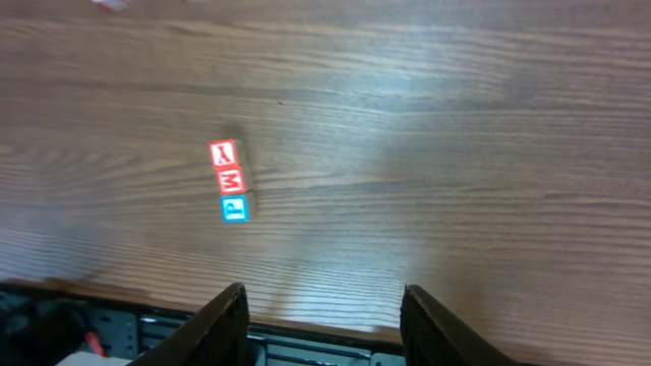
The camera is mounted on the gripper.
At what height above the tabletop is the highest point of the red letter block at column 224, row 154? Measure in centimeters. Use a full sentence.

The top of the red letter block at column 224, row 154 is 3.1 cm above the tabletop.

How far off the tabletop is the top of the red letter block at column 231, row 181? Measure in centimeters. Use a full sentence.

The top of the red letter block at column 231, row 181 is 3.0 cm above the tabletop.

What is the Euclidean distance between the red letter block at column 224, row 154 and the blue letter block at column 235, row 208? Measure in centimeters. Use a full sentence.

The 3D distance between the red letter block at column 224, row 154 and the blue letter block at column 235, row 208 comes to 6.4 cm.

